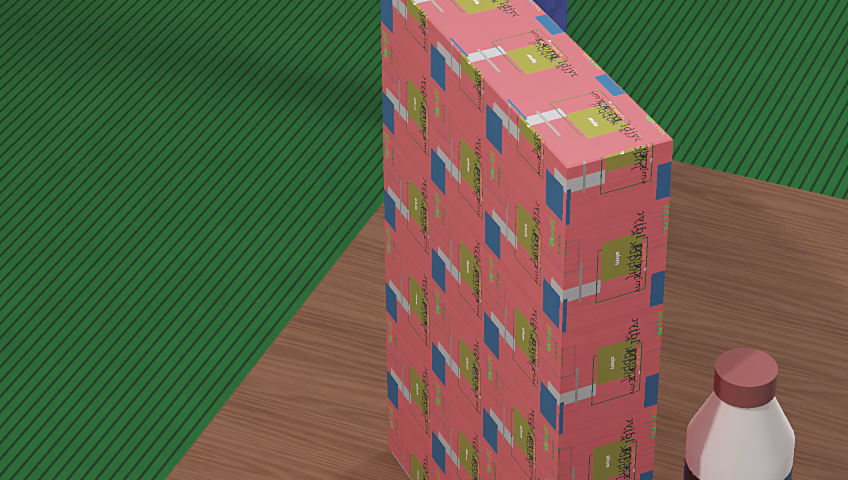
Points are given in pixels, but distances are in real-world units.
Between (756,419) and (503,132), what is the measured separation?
203 mm

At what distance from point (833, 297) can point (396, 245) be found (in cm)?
32.6

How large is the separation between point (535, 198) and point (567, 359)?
7.6 centimetres

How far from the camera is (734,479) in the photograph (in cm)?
124.4

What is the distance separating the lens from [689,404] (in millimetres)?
1434

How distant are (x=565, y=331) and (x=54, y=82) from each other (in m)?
2.251

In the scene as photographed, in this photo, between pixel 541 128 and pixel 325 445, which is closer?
pixel 541 128

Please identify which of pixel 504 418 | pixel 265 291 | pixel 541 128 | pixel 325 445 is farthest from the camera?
pixel 265 291

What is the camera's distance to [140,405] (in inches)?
109.51

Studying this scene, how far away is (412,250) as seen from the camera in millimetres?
1290

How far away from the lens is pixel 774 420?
124.2cm

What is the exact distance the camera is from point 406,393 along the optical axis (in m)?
1.353

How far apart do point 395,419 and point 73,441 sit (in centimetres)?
140.3

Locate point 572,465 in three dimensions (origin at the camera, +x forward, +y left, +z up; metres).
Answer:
(1.191, -0.068, -0.103)

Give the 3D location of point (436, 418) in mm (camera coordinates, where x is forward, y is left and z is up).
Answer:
(1321, -6, -91)

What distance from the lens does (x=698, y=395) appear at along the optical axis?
56.71 inches

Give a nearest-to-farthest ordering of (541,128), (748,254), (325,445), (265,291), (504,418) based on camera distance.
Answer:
1. (541,128)
2. (504,418)
3. (325,445)
4. (748,254)
5. (265,291)

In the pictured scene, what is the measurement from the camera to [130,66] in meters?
3.347

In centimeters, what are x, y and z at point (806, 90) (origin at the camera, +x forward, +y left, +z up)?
(329.2, -48.5, 19.0)

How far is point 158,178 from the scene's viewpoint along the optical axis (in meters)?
3.136

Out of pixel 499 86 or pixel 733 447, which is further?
pixel 733 447

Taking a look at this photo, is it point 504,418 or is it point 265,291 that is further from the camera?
point 265,291

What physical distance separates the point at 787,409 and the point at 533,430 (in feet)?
0.893
